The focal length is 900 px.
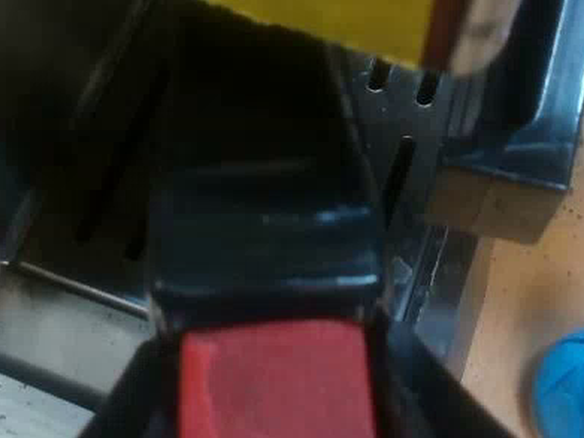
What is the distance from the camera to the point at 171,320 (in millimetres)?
92

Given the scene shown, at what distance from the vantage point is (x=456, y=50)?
0.080 m

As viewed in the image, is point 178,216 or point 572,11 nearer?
point 178,216

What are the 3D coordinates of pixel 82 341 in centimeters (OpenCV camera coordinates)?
(-5.7, 3.4, 24.7)

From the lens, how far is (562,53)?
135 mm

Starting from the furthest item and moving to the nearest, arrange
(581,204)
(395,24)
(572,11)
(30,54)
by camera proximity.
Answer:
(581,204)
(30,54)
(572,11)
(395,24)

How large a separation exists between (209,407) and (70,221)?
0.580 feet

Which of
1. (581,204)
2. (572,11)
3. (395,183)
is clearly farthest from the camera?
(581,204)

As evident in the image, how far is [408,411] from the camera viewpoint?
0.306 feet

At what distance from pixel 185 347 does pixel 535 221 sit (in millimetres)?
67

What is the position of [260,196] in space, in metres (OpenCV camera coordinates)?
(-0.003, -0.002, 0.097)

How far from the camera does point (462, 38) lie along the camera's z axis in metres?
0.079

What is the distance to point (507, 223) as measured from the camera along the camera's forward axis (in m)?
0.140

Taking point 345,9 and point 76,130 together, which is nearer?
point 345,9

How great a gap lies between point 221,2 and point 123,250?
0.177m

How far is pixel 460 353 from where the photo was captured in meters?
0.269

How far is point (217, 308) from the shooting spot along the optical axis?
0.092 m

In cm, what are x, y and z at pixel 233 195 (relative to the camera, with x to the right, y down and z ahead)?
(-0.6, -0.3, 9.7)

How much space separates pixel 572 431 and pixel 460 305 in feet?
0.189

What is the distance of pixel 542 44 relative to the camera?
0.448ft

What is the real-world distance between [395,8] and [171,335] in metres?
0.040
